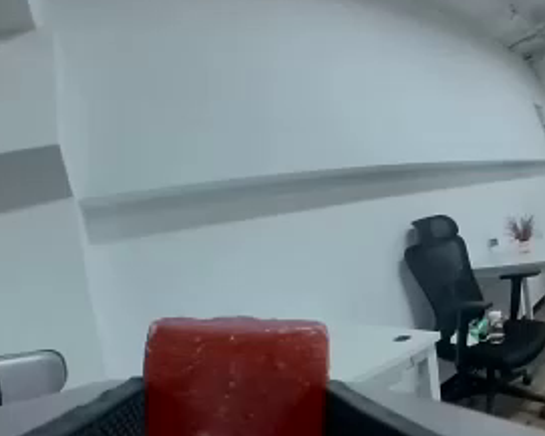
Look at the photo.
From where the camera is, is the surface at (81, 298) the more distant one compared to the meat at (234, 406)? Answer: yes
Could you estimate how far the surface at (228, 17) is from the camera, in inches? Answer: about 55.2 in
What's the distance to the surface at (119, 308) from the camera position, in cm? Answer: about 106.3 cm
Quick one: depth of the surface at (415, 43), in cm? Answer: about 206.6 cm
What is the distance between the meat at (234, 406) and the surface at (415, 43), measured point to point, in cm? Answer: about 266.5 cm
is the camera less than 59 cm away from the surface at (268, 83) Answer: no
